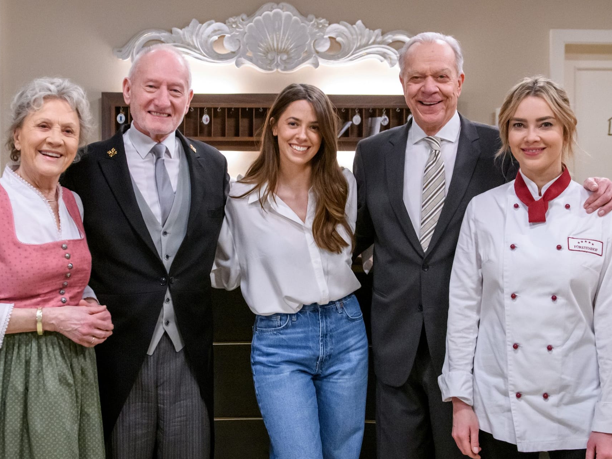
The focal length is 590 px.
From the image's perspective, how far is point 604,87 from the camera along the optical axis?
484 cm

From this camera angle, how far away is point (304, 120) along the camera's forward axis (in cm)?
188

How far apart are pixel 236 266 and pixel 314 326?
351 millimetres

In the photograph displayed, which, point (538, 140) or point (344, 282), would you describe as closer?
point (538, 140)

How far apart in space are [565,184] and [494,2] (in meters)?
3.61

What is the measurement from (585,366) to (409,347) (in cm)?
49

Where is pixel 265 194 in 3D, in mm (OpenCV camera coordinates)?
(-130, -111, 1891)

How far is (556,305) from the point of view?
5.03 ft

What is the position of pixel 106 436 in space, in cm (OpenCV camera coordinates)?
(-60, 62, 176)

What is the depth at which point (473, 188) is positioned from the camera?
1.87 meters

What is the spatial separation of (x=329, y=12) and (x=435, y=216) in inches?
130

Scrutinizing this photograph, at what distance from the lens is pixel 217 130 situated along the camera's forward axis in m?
4.67

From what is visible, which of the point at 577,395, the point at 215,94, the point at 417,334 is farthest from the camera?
the point at 215,94

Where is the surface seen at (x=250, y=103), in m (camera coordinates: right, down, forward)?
(-0.44, -0.99, 4.64)

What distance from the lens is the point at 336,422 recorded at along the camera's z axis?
1842mm

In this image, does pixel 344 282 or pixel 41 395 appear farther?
pixel 344 282

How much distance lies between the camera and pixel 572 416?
1.54 metres

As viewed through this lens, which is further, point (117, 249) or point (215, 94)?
point (215, 94)

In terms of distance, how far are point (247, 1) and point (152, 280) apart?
11.4 feet

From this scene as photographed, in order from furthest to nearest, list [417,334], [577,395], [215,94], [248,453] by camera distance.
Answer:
[215,94], [248,453], [417,334], [577,395]

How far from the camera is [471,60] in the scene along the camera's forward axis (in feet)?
15.5

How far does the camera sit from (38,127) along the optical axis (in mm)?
1631

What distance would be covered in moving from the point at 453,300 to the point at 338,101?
318cm
